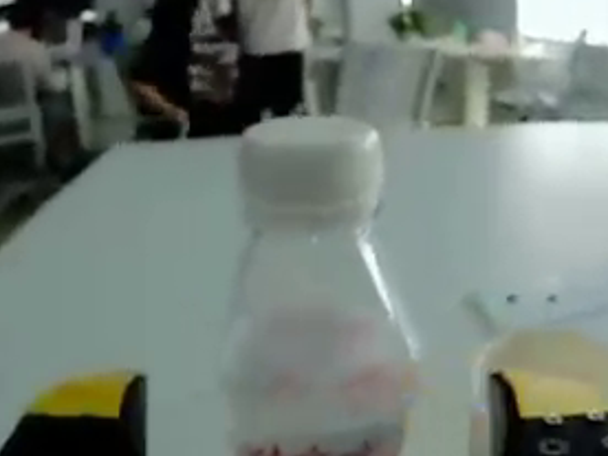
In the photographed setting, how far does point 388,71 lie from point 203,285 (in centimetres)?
123.8

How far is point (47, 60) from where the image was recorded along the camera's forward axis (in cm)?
230.4

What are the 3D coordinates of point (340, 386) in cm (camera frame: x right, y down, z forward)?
(0.7, 3.3, 9.4)

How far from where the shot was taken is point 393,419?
4.01 inches

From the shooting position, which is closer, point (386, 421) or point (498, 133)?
point (386, 421)

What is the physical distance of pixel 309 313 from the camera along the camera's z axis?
0.09 meters

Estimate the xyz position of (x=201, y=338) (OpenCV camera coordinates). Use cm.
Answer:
(-6.9, 7.5, 30.6)

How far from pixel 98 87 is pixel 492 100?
9.453 ft

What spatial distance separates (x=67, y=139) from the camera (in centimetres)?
271.7

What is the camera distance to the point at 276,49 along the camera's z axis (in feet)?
7.20

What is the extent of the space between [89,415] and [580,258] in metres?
0.41

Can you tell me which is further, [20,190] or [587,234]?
[20,190]

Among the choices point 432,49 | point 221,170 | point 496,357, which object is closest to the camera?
point 496,357

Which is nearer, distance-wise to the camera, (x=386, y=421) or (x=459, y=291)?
(x=386, y=421)

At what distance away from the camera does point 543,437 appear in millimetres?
76

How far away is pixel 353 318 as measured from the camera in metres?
0.10

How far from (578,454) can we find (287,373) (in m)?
0.06

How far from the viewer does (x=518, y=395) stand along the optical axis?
0.09 m

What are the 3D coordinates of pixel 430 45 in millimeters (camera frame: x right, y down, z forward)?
(419, -596, 1417)

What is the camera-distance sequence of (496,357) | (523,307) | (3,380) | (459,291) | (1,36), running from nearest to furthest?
(496,357) → (3,380) → (523,307) → (459,291) → (1,36)

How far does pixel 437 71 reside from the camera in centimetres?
148.2

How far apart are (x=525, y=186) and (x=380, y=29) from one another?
16.708 ft

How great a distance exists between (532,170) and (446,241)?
0.27 metres
